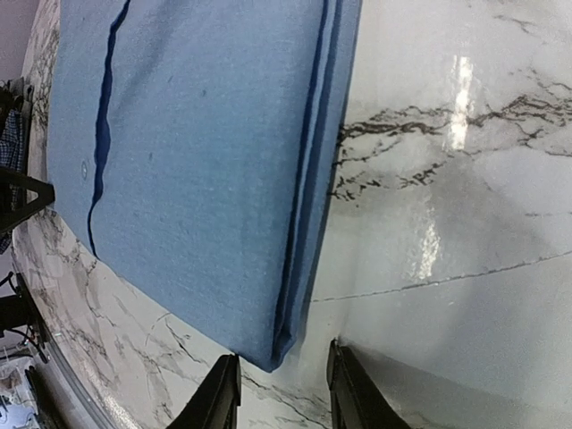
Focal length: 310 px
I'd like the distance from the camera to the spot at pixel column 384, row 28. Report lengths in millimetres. I'd say 79 mm.
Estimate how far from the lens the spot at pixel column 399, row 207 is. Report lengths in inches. About 3.2 in from the camera.
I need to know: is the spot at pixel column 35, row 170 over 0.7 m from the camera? no
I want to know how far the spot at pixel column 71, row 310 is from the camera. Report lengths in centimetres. Estimated at 25.6 cm.
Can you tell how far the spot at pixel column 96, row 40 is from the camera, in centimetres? Depth: 16.5 cm.
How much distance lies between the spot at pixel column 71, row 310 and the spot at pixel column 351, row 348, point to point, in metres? 0.294 m
